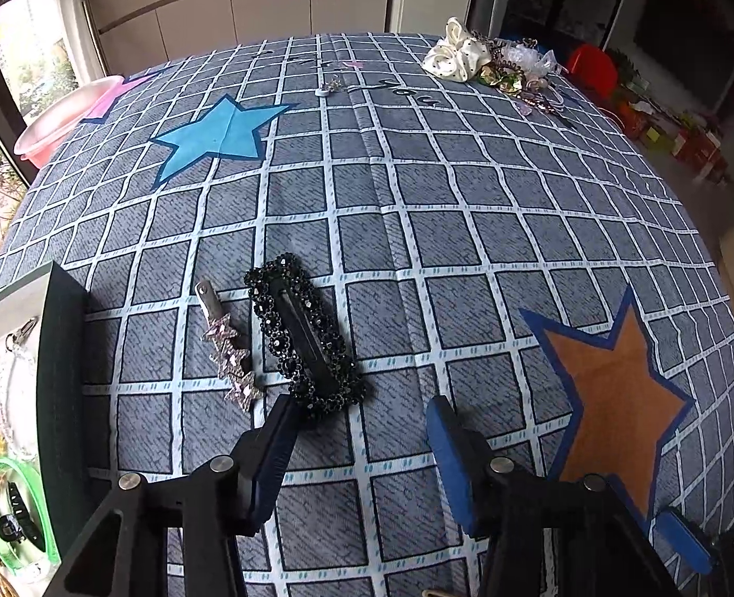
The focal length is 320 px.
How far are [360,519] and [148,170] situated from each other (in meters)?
0.26

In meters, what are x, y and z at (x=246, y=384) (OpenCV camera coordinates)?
(-0.049, 0.034, 0.120)

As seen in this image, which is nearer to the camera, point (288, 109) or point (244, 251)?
point (244, 251)

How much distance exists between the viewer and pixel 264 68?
11.01 inches

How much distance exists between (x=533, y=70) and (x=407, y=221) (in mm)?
338

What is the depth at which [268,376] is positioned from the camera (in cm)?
12.8

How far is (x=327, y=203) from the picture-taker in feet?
0.57

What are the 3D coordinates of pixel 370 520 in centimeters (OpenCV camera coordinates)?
(0.2, 8.4, 10.2)

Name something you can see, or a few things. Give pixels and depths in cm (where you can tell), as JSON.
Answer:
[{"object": "tray", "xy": [59, 381]}, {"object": "black beaded hair clip", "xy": [304, 334], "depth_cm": 13.1}, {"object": "pink star hair clip", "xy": [228, 352], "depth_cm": 12.4}, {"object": "green bangle", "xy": [20, 517]}, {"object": "pink basin", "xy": [61, 120]}, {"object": "white bow", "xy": [458, 57], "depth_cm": 26.5}]

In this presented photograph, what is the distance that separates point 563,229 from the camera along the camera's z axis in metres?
0.18

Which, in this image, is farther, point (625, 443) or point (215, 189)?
point (215, 189)

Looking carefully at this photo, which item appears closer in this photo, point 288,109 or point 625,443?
point 625,443

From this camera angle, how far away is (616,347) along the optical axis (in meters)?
0.14

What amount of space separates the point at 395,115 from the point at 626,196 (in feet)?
0.74

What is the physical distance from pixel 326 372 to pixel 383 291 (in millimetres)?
47

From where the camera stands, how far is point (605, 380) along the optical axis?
134 millimetres

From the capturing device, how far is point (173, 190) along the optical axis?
17.6 cm

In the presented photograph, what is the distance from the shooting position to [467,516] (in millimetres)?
60
